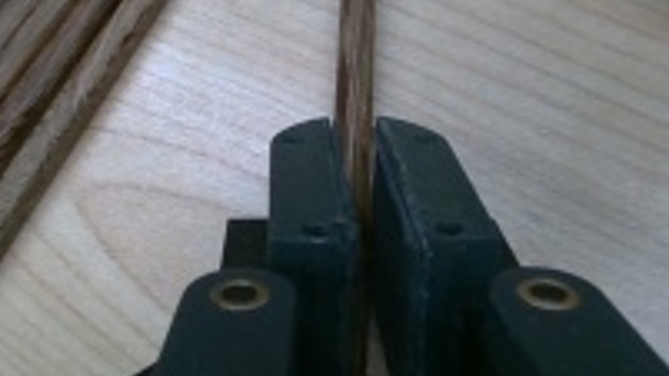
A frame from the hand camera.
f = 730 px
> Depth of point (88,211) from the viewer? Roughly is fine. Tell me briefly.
Somewhere near 121 mm.
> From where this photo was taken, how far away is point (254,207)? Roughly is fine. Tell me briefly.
It's roughly 120 mm from the lens.
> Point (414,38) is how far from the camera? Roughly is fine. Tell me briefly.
128 mm, roughly.
